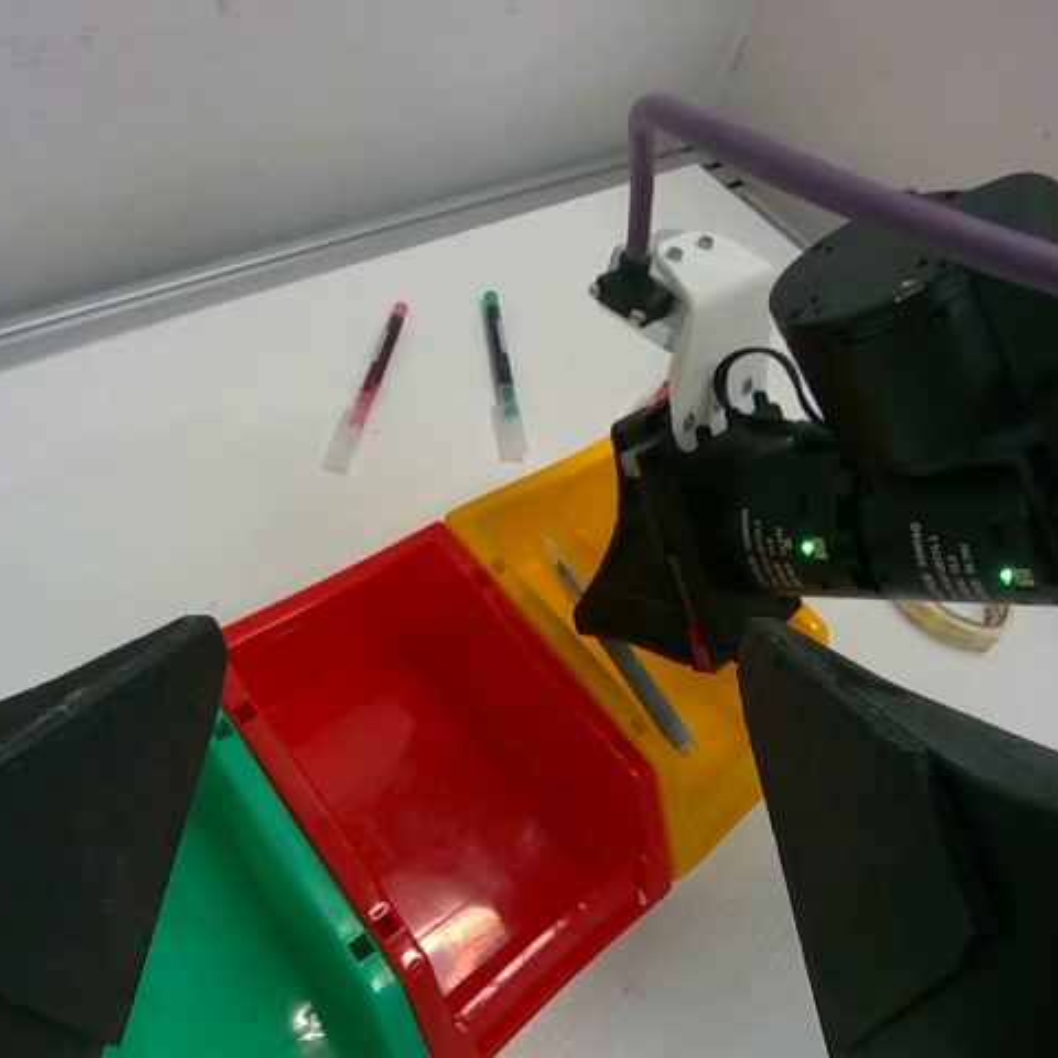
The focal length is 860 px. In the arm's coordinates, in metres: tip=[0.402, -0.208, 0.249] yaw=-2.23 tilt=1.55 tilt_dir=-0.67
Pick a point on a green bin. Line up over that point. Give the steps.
Green bin: pixel (241, 937)
Going straight down, the gripper lands at: (376, 901)
Error right in the picture ≈ -0.045 m
Error up in the picture ≈ 0.003 m
Picture right, in the arm's axes = (cos(yaw), sin(yaw)) = (cos(-2.23), sin(-2.23)) = (-0.612, -0.790)
Picture up, in the arm's axes = (-sin(yaw), cos(yaw)) = (0.790, -0.612)
Move = error right × picture right + error up × picture up = -0.045 × (-0.612, -0.790) + 0.003 × (0.790, -0.612) = (0.030, 0.034) m
Goal = tip + move = (0.402, -0.208) + (0.030, 0.034) = (0.432, -0.174) m
Distance to move = √(0.030² + 0.034²) = 0.045 m
Lined up before the move (within 0.02 m)? 0.045 ≥ 0.02, so no
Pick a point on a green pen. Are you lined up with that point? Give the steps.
Green pen: pixel (499, 375)
Going straight down, the gripper lands at: (376, 901)
Error right in the picture ≈ 0.053 m
Error up in the picture ≈ 0.335 m
Picture right, in the arm's axes = (cos(yaw), sin(yaw)) = (cos(-2.23), sin(-2.23)) = (-0.612, -0.790)
Picture up, in the arm's axes = (-sin(yaw), cos(yaw)) = (0.790, -0.612)
Move = error right × picture right + error up × picture up = 0.053 × (-0.612, -0.790) + 0.335 × (0.790, -0.612) = (0.232, -0.247) m
Goal = tip + move = (0.402, -0.208) + (0.232, -0.247) = (0.634, -0.455) m
Distance to move = √(0.232² + (-0.247)²) = 0.339 m
Lined up (within 0.02 m)? 0.339 ≥ 0.02, so no
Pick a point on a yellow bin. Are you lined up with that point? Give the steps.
Yellow bin: pixel (715, 799)
Going straight down, the gripper lands at: (376, 901)
Error right in the picture ≈ 0.143 m
Error up in the picture ≈ 0.059 m
Picture right, in the arm's axes = (cos(yaw), sin(yaw)) = (cos(-2.23), sin(-2.23)) = (-0.612, -0.790)
Picture up, in the arm's axes = (-sin(yaw), cos(yaw)) = (0.790, -0.612)
Move = error right × picture right + error up × picture up = 0.143 × (-0.612, -0.790) + 0.059 × (0.790, -0.612) = (-0.041, -0.149) m
Goal = tip + move = (0.402, -0.208) + (-0.041, -0.149) = (0.361, -0.357) m
Distance to move = √((-0.041)² + (-0.149)²) = 0.155 m
Lined up (within 0.02 m)? 0.155 ≥ 0.02, so no
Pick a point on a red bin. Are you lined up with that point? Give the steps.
Red bin: pixel (428, 728)
Going straight down, the gripper lands at: (376, 901)
Error right in the picture ≈ 0.022 m
Error up in the picture ≈ 0.098 m
Picture right, in the arm's axes = (cos(yaw), sin(yaw)) = (cos(-2.23), sin(-2.23)) = (-0.612, -0.790)
Picture up, in the arm's axes = (-sin(yaw), cos(yaw)) = (0.790, -0.612)
Move = error right × picture right + error up × picture up = 0.022 × (-0.612, -0.790) + 0.098 × (0.790, -0.612) = (0.064, -0.077) m
Goal = tip + move = (0.402, -0.208) + (0.064, -0.077) = (0.466, -0.285) m
Distance to move = √(0.064² + (-0.077)²) = 0.100 m
Lined up (within 0.02 m)? 0.100 ≥ 0.02, so no
